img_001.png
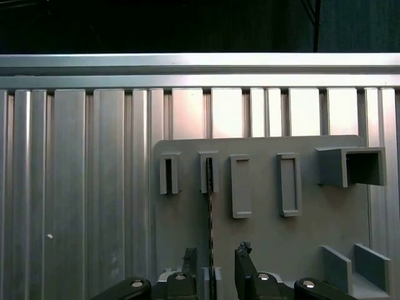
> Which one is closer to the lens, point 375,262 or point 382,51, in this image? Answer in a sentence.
The nearer to the camera, of point 375,262 and point 382,51, is point 375,262.
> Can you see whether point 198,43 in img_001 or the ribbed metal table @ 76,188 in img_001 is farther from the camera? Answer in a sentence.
Between point 198,43 in img_001 and the ribbed metal table @ 76,188 in img_001, the one lying at greater depth is point 198,43 in img_001.
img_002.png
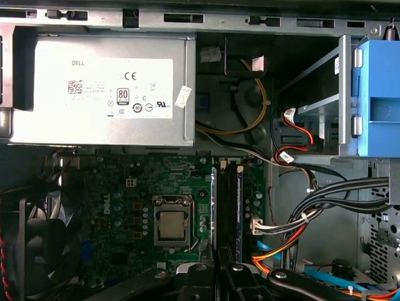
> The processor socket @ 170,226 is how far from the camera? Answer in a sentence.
The scene depth at the processor socket @ 170,226 is 31.2 centimeters.
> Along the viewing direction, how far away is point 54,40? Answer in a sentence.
The distance from the camera to point 54,40 is 17.3 centimeters.
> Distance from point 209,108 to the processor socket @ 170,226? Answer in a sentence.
As the crow flies, the processor socket @ 170,226 to point 209,108 is 16.0 centimeters.
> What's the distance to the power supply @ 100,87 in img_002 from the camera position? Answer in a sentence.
From the look of it, the power supply @ 100,87 in img_002 is 17.5 centimeters from the camera.
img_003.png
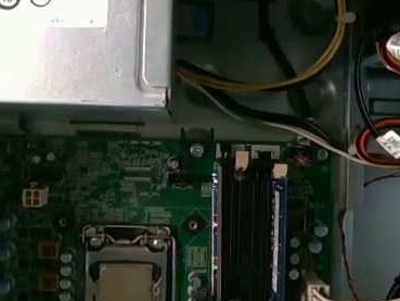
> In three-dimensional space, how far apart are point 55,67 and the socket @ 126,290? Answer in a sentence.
Between point 55,67 and the socket @ 126,290, the distance is 17.0 centimeters.
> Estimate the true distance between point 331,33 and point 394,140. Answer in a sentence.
The vector from point 331,33 to point 394,140 has a length of 10.4 centimeters.
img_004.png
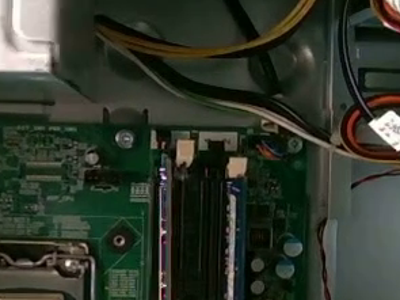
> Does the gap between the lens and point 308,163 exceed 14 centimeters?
Yes
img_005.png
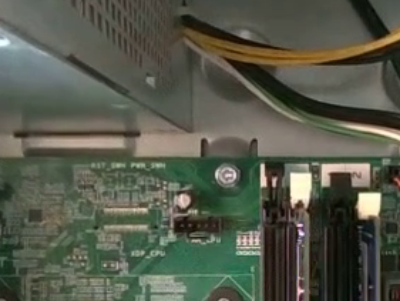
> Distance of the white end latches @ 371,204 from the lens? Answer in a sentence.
The distance from the camera to the white end latches @ 371,204 is 16.6 centimeters.
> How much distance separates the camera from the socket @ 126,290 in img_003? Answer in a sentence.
Looking through the camera, the socket @ 126,290 in img_003 is about 24.3 centimeters away.
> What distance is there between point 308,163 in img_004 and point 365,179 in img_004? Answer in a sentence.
The segment joining point 308,163 in img_004 and point 365,179 in img_004 has a length of 3.0 centimeters.
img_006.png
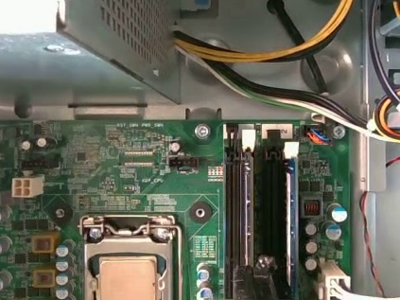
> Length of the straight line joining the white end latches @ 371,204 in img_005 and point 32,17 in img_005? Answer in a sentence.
Measured in 3D, the distance from the white end latches @ 371,204 in img_005 to point 32,17 in img_005 is 12.6 centimeters.
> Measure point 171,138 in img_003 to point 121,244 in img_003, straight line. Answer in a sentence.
The segment joining point 171,138 in img_003 and point 121,244 in img_003 has a length of 6.6 centimeters.
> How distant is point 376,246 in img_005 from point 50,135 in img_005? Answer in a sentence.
The distance separating point 50,135 in img_005 and point 376,246 in img_005 is roughly 11.5 centimeters.
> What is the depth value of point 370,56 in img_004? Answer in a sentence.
Point 370,56 in img_004 is at a depth of 24.6 centimeters.
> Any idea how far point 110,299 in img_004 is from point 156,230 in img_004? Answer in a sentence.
The vector from point 110,299 in img_004 to point 156,230 in img_004 has a length of 3.7 centimeters.
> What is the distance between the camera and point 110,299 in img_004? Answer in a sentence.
In camera coordinates, point 110,299 in img_004 has a depth of 22.9 centimeters.
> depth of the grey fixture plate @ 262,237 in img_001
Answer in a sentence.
The camera's distance to the grey fixture plate @ 262,237 in img_001 comes out to 24.0 centimeters.
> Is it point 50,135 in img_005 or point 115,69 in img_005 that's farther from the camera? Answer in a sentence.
Checking point 50,135 in img_005 against point 115,69 in img_005, the farther from the camera turns out to be point 50,135 in img_005.
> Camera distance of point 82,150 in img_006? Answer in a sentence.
Measured from the camera, point 82,150 in img_006 is 20.6 centimeters away.
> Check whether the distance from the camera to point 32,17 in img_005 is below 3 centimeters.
No
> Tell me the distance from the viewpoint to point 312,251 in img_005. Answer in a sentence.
The camera's distance to point 312,251 in img_005 comes out to 17.6 centimeters.
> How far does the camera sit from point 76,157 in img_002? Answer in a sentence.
The estimated depth of point 76,157 in img_002 from the camera is 28.8 centimeters.
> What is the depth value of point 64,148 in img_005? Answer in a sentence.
Point 64,148 in img_005 appears at a camera distance of 20.0 centimeters.
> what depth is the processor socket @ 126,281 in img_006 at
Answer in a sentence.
From where the picture was taken, the processor socket @ 126,281 in img_006 is about 20.1 centimeters away.
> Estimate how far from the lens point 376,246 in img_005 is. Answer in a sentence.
From the look of it, point 376,246 in img_005 is 16.6 centimeters from the camera.
